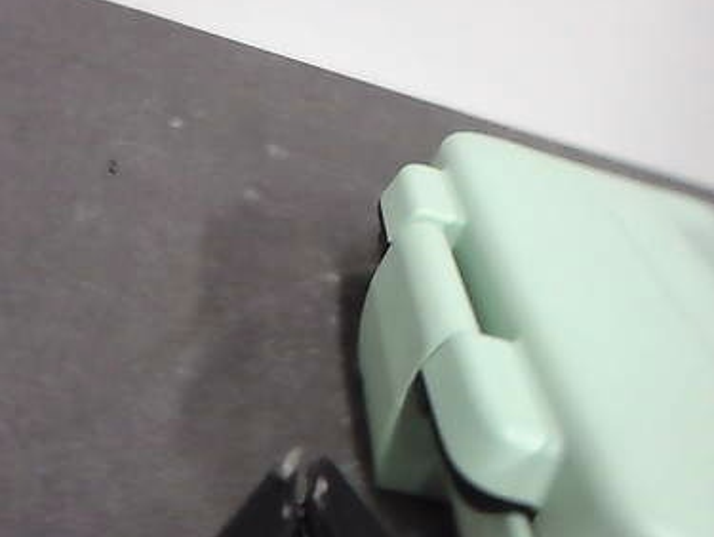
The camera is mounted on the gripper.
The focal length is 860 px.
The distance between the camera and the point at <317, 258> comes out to 438 mm.
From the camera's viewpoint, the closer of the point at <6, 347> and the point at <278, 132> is the point at <6, 347>.
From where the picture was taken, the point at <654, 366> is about 275 mm away.
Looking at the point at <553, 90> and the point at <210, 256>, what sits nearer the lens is the point at <210, 256>.
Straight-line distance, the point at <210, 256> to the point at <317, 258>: 61 mm.
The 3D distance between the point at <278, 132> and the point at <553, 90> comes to 297 mm.
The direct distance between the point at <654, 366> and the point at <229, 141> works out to 315 mm.
